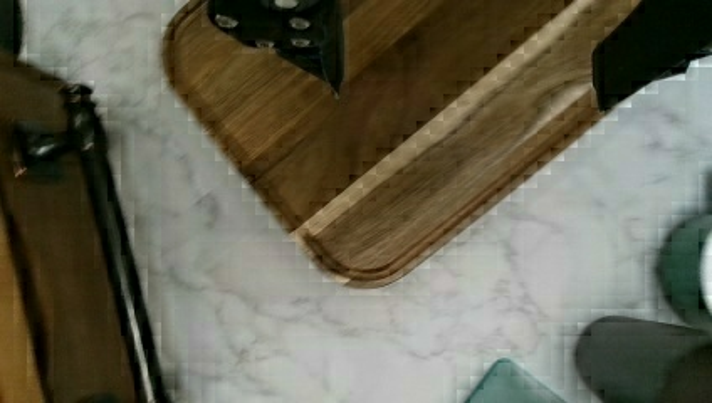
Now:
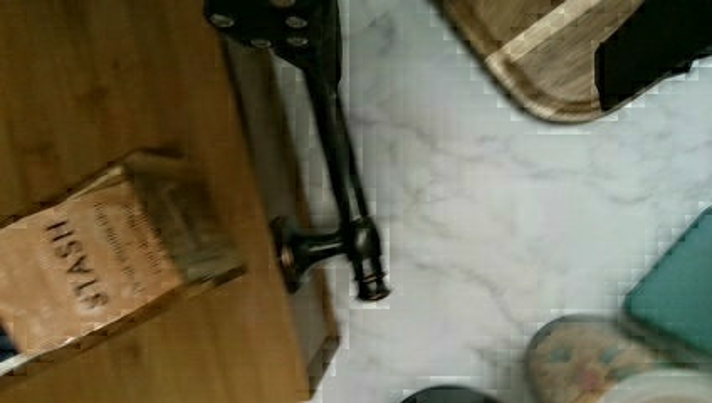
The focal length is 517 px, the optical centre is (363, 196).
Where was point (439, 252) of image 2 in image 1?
out of view
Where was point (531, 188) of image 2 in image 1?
[341, 346]
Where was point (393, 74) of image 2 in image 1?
[218, 245]
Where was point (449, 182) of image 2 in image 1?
[269, 341]
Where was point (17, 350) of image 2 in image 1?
out of view
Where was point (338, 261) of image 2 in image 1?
out of view
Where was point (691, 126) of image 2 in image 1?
[475, 285]
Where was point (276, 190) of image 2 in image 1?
[88, 371]
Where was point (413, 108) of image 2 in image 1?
[236, 275]
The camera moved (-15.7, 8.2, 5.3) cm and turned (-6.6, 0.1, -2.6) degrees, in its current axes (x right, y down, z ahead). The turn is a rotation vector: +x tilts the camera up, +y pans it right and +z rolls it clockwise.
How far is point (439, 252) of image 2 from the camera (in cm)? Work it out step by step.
Same point in image 1: out of view, so can't triangulate
Depth: about 41.9 cm
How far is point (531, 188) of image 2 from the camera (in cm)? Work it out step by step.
Same point in image 1: (341, 346)
Lens distortion: small
Corrected for the turn = (341, 346) rotated by (6.6, -0.1, 2.6) degrees = (335, 282)
Shift in x = 335 - 531 = -196 px
Pixels from centre = 335 - 363 = -28 px
Depth = (focal length * move right - pixels from centre * move ahead) / shift = (517 * (-15.7) - (-28) * 5.3) / (-196) = (-8116.9 - (-148.4)) / (-196) = -7968.5 / (-196) = 40.7 cm
